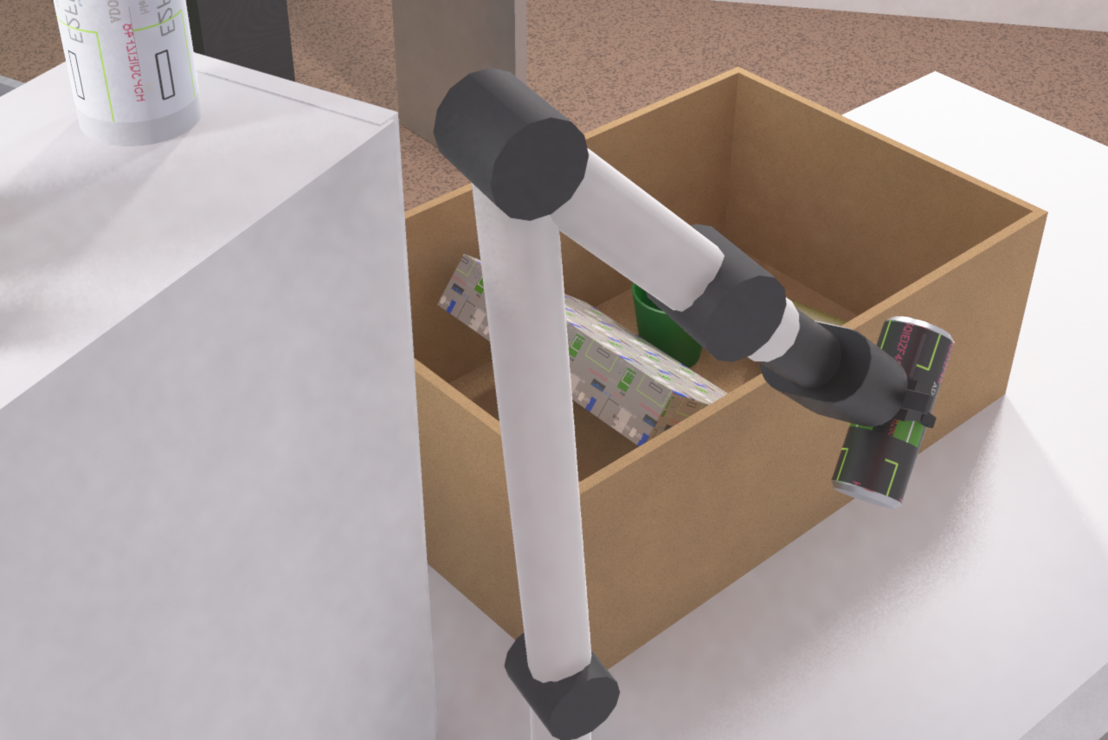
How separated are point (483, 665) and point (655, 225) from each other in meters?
0.56

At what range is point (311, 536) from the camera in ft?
3.12

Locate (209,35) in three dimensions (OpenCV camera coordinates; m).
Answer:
(-0.727, -0.707, 3.234)

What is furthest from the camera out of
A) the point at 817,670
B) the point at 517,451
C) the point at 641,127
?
the point at 641,127

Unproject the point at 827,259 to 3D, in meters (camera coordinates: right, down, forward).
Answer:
(0.302, -0.122, 1.685)

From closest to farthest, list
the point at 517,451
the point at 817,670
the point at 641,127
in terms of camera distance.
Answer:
the point at 517,451 < the point at 817,670 < the point at 641,127

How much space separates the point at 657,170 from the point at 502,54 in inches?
71.96

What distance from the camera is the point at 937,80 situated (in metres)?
2.14

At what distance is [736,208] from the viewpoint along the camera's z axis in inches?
69.50

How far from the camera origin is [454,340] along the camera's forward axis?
1.56m

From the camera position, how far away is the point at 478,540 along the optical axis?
128.6cm

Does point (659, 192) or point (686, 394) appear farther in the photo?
point (659, 192)

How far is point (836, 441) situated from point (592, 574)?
0.30 metres

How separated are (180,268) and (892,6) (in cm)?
392.6

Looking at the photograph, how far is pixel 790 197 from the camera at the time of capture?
168.9 centimetres

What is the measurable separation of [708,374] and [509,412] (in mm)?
719

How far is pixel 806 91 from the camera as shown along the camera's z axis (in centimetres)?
402.1

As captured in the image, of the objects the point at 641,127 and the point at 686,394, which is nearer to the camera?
the point at 686,394

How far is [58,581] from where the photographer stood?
2.451 feet

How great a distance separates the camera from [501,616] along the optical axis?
1.31 metres

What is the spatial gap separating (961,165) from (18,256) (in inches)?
56.49

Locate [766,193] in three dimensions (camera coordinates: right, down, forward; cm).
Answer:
(23.8, -19.8, 171.7)

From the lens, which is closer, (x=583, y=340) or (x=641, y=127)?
(x=583, y=340)
